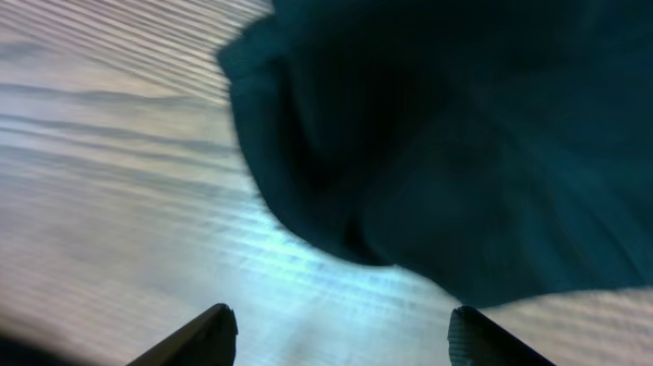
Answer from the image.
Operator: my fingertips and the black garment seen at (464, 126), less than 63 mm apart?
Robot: No.
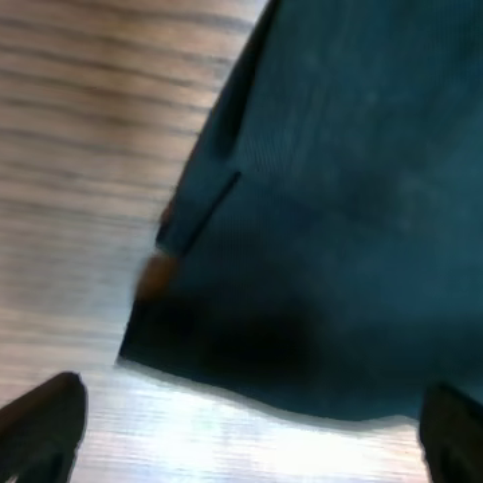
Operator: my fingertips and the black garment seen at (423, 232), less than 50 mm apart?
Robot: No.
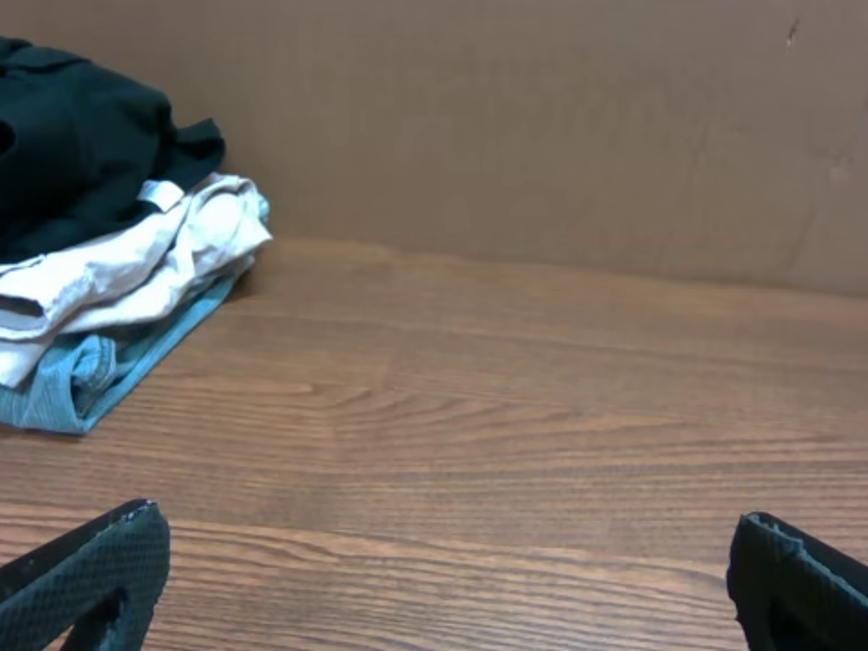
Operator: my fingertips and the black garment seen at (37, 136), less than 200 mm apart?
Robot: No.
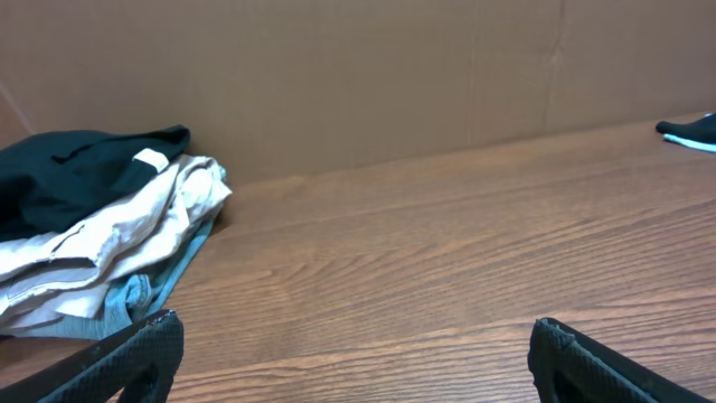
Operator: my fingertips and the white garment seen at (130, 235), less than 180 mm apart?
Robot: No.
